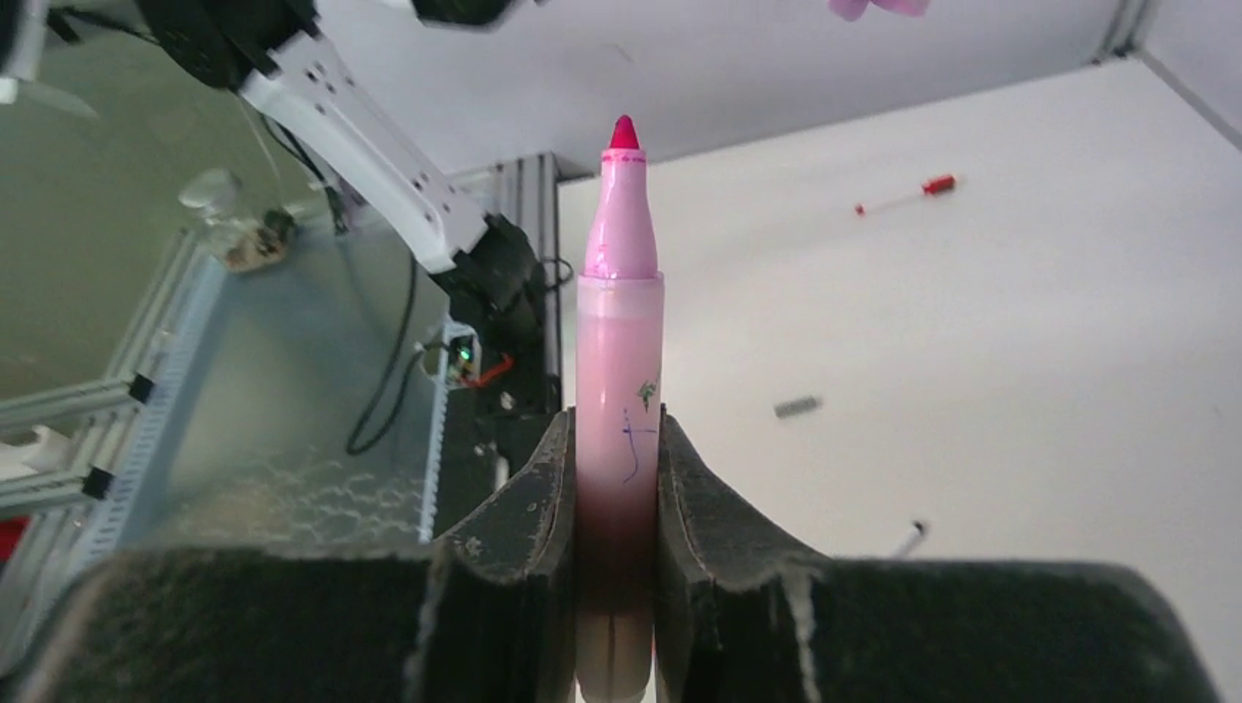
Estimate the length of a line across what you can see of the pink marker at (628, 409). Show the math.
Physical span ≈ 1.4 cm
Opposite edges: (578, 408), (660, 410)
Apparent span = √((660 - 578)² + (410 - 408)²) = 82 px
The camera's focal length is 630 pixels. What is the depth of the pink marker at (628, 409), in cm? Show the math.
Distance = focal length × physical span / apparent span = 630 × 1.4 / 82 = 10.8 cm
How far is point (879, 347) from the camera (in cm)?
57.9
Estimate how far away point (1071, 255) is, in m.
0.59
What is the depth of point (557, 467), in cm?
10.5
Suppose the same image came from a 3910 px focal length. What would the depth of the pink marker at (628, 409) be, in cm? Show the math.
Distance = focal length × physical span / apparent span = 3910 × 1.4 / 82 = 66.8 cm
